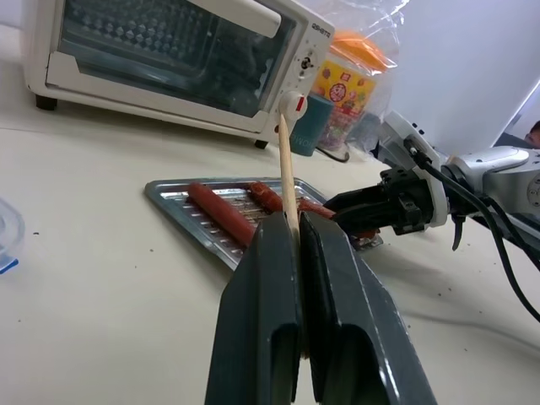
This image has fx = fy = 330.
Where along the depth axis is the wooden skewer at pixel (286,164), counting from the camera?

14 cm

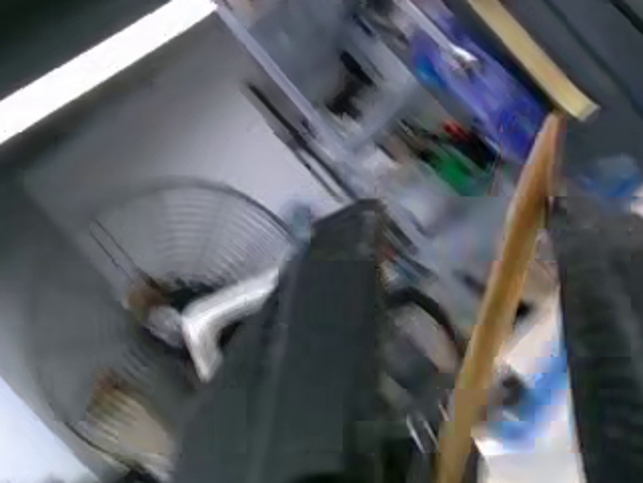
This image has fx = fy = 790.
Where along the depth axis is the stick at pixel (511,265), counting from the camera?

10 cm

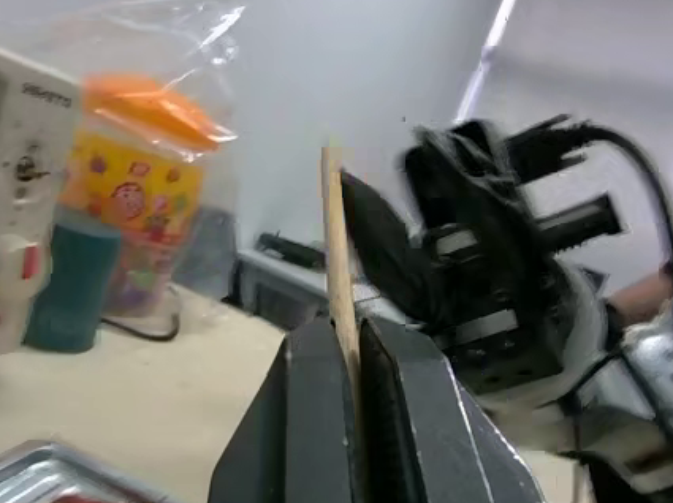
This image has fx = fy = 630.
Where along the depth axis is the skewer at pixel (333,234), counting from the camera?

13 cm

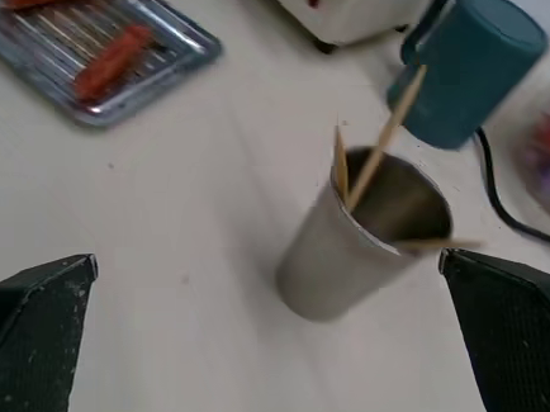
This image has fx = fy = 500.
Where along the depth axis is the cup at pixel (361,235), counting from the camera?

22 cm

